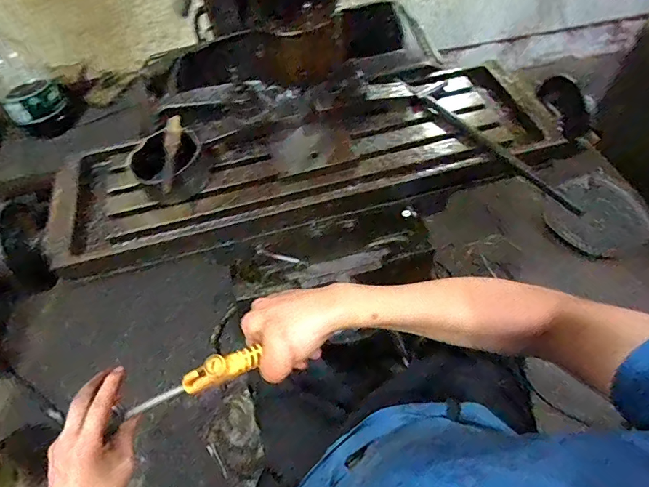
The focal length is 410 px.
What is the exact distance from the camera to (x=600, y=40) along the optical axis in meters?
1.935

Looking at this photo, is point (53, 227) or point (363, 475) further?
point (53, 227)

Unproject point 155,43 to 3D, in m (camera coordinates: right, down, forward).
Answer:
(-0.659, -0.780, 1.601)

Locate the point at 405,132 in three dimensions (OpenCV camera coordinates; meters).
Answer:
(0.136, -0.185, 0.684)

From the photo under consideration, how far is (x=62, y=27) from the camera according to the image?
5.008 ft

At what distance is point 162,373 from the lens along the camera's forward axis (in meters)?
1.437

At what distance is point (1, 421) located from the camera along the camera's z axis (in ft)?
4.376

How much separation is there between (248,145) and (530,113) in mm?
483

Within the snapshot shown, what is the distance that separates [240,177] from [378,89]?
276mm

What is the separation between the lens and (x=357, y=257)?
0.748m

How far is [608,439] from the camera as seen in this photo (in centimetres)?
26.5

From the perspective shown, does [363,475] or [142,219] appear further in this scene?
[142,219]

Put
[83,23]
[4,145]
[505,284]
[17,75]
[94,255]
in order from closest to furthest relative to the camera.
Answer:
[505,284] < [94,255] < [17,75] < [4,145] < [83,23]

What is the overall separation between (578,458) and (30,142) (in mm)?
1712

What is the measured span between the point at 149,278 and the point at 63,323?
38.2 centimetres

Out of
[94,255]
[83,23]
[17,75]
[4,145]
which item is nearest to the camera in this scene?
[94,255]

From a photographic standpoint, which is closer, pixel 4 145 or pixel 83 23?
pixel 4 145

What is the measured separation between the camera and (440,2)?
5.916ft

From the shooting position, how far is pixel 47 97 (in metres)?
1.346

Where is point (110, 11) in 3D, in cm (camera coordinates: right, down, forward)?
(-78.8, -85.3, 150.5)

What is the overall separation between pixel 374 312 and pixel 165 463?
45.02 inches

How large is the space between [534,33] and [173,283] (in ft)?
6.722

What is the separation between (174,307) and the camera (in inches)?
57.74
